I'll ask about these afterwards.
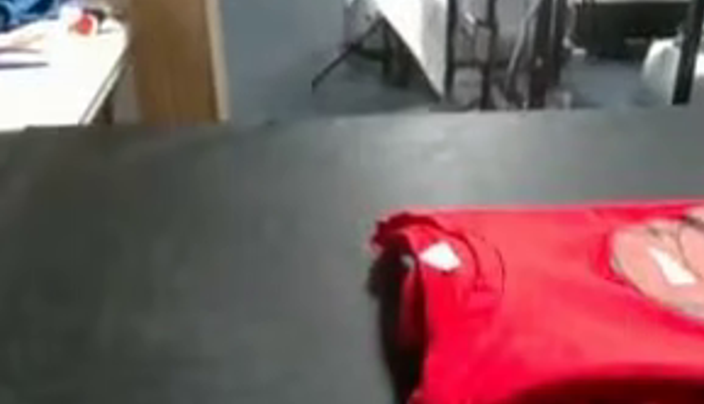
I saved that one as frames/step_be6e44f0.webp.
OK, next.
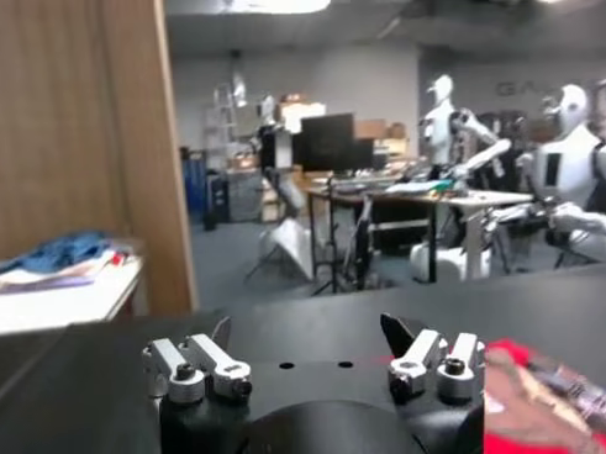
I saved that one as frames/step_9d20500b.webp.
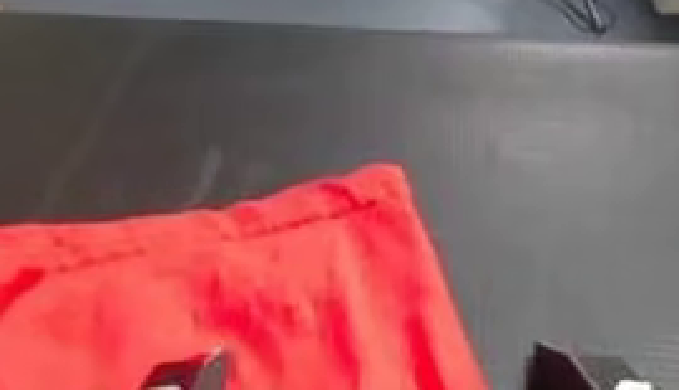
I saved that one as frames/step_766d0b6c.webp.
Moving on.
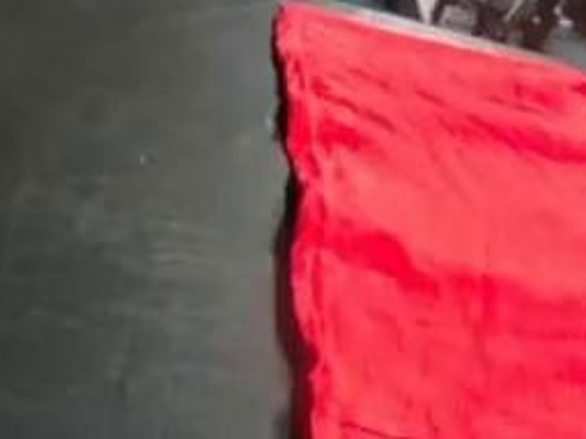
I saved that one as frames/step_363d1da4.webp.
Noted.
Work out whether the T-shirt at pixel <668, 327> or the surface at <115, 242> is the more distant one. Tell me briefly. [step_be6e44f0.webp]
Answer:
The farther one is the surface at <115, 242>.
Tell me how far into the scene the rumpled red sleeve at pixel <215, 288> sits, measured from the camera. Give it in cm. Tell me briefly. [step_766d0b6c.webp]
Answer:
23.9 cm.
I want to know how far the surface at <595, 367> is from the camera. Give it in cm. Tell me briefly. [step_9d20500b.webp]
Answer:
I'd estimate 44.3 cm.
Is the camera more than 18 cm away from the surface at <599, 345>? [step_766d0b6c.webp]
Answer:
Yes
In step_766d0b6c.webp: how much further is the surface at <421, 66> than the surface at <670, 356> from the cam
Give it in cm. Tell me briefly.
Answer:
The gap is 10.9 cm.
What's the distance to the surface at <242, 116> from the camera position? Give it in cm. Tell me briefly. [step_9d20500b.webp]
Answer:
Close to 693.6 cm.
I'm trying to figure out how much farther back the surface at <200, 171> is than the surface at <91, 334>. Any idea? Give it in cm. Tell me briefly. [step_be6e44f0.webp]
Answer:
by 21.6 cm
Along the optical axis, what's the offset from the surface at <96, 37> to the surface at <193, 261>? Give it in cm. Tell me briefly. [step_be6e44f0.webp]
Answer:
I'd say -56.9 cm.
